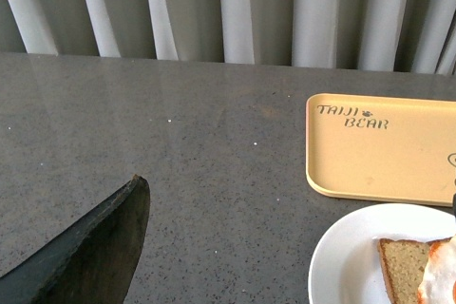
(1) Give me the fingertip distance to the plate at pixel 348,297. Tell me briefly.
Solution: About 275 mm straight-line.
